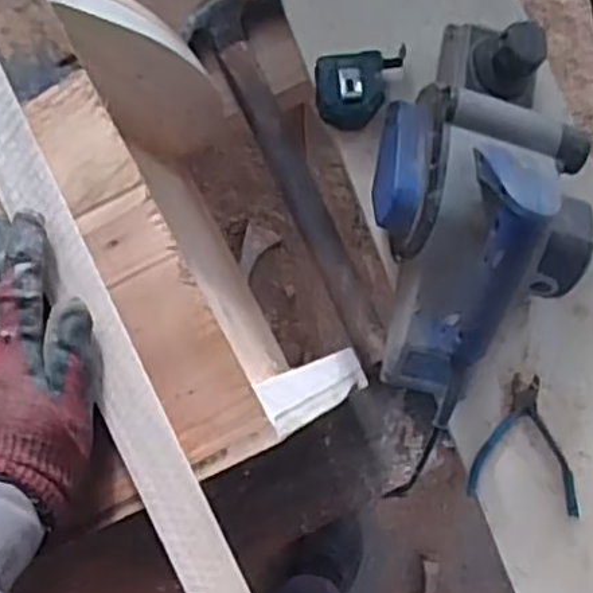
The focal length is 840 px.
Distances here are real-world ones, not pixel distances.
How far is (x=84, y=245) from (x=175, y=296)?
0.061 meters

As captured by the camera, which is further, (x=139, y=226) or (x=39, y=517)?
(x=139, y=226)

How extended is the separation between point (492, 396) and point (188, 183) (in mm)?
345

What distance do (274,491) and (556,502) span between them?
0.846ft

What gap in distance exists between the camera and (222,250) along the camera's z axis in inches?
31.95

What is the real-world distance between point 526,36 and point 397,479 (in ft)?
1.289

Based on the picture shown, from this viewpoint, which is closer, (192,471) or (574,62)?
(192,471)

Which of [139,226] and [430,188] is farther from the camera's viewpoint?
[430,188]

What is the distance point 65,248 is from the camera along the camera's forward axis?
1.677ft

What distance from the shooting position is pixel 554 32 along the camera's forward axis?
4.746 ft

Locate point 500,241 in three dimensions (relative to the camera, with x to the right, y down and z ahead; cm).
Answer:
(15.5, -4.0, 64.9)

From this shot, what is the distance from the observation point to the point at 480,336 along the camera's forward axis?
0.668 meters

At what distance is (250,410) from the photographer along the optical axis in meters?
0.509

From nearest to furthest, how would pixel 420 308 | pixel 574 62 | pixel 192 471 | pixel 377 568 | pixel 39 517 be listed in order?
pixel 39 517 → pixel 192 471 → pixel 420 308 → pixel 377 568 → pixel 574 62

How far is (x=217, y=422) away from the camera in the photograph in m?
0.507

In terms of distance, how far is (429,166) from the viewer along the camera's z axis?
0.715m

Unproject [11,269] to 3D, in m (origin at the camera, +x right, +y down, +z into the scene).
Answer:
(-0.158, -0.013, 0.482)

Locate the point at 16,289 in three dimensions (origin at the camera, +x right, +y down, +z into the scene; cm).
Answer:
(-15.5, -0.2, 47.8)

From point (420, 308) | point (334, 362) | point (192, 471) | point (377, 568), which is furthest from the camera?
point (377, 568)

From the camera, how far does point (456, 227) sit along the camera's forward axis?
72.9 centimetres

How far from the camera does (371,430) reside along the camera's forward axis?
2.525 ft

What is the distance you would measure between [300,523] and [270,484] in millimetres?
45

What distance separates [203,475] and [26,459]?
0.343 feet
